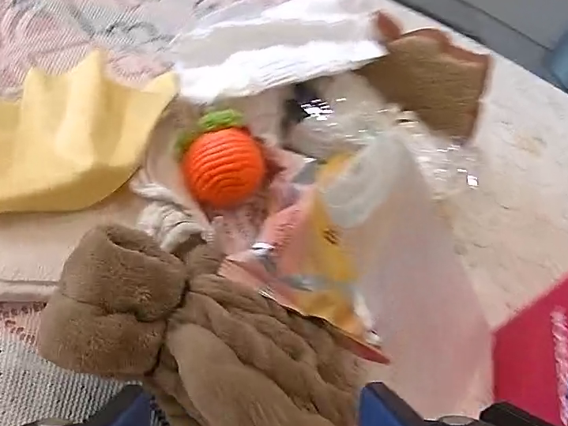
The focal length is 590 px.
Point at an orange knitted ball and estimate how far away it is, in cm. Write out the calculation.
Pixel: (222, 164)
Edge pixels: (186, 180), (262, 155)
Size in pixels = √((262 − 186)² + (180 − 155)²) = 80 px
Physical size ≈ 4.2 cm
Depth = focal length × physical size / size in pixels = 590 × 4.2 / 80 = 31.0 cm
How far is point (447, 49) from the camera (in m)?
0.345
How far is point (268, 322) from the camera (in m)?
0.242
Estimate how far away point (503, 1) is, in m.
1.586
